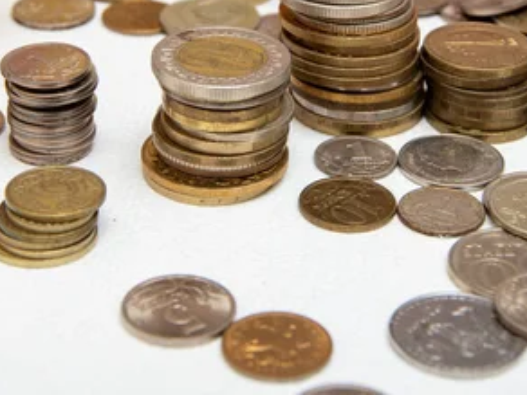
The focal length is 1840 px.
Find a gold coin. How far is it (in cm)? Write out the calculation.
Location: (206, 184)
Endpoints: (143, 175), (273, 186)
Apparent size = √((273 - 143)² + (186 - 175)²) = 130 px
Physical size ≈ 2.6 cm
Depth = focal length · physical size / apparent size = 1840 · 2.6 / 130 = 36.8 cm
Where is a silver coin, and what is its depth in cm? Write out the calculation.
Location: (453, 336)
Endpoints: (388, 323), (526, 349)
Apparent size = √((526 - 388)² + (349 - 323)²) = 140 px
Physical size ≈ 2.5 cm
Depth = focal length · physical size / apparent size = 1840 · 2.5 / 140 = 32.9 cm
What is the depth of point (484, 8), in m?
0.44
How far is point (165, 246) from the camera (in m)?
0.35
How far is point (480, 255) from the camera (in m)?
0.35
